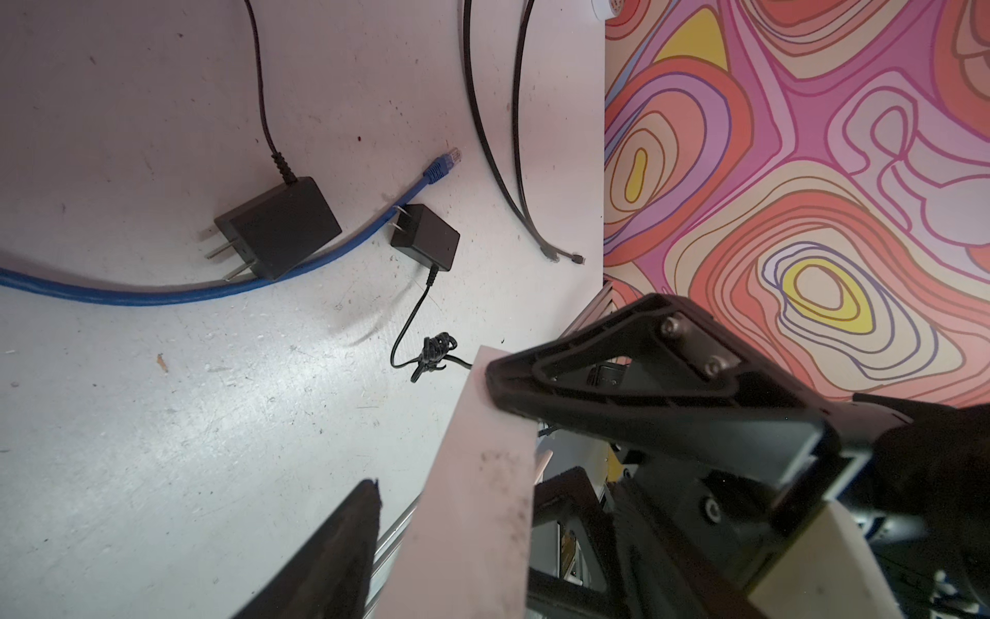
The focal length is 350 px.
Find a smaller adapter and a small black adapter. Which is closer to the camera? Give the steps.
Smaller adapter: at (424, 237), depth ≈ 27.3 cm
Small black adapter: at (283, 224), depth ≈ 18.7 cm
Compare the depths: 18.7 < 27.3
Answer: small black adapter
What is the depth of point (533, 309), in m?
0.493
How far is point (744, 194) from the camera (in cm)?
59.0
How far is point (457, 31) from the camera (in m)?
0.305
